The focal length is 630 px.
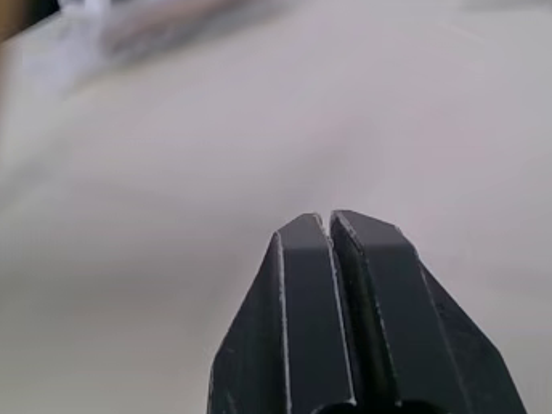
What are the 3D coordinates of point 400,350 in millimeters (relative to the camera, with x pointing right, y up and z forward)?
(13, -15, 63)

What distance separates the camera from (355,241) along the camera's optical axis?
0.258ft

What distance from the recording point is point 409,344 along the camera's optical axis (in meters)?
0.064

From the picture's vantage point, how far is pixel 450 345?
65mm

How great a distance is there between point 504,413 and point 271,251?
0.106ft

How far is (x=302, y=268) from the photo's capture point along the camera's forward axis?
0.243 ft

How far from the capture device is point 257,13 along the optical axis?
63.6 centimetres

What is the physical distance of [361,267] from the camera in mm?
74

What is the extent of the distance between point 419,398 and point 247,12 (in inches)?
24.04

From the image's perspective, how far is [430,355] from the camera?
2.50 inches

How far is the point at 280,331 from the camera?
0.220 ft

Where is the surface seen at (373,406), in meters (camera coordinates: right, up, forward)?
(0.010, -0.020, 0.062)

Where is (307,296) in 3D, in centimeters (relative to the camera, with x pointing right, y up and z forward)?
(0.4, -1.0, 7.0)

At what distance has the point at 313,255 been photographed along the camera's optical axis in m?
0.076

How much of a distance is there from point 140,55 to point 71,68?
78 mm
